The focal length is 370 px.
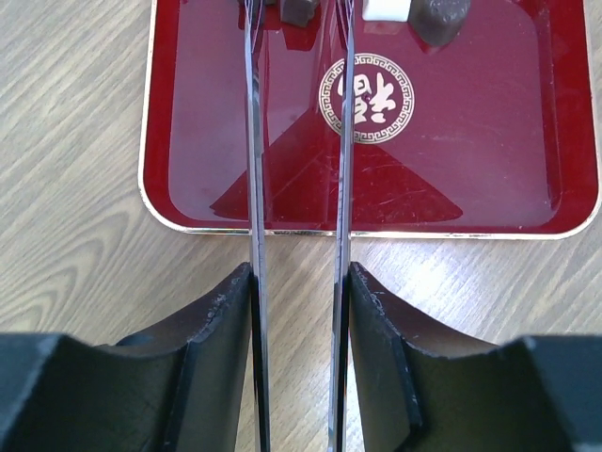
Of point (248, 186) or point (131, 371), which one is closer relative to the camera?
point (131, 371)

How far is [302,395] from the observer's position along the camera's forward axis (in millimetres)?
193

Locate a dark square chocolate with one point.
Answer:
(299, 11)

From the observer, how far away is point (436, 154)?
209mm

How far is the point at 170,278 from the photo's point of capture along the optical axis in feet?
0.65

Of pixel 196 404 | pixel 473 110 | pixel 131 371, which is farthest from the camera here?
pixel 473 110

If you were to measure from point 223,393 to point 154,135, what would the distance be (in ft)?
0.48

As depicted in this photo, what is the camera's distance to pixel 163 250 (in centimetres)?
20.1

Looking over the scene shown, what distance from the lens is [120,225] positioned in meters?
0.20

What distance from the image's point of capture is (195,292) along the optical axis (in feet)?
0.65

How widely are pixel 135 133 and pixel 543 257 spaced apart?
9.52 inches

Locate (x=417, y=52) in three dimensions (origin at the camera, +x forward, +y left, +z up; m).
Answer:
(0.216, -0.068, 0.104)

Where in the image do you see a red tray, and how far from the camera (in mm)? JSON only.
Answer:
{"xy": [451, 142], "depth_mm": 210}

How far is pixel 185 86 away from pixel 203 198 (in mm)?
67

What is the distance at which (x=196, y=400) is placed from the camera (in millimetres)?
71

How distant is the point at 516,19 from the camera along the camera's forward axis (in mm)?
220

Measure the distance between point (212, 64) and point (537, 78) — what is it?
0.19 m

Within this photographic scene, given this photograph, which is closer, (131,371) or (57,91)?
(131,371)

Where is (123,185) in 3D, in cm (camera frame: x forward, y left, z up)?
(20.5, 10.0, 2.4)
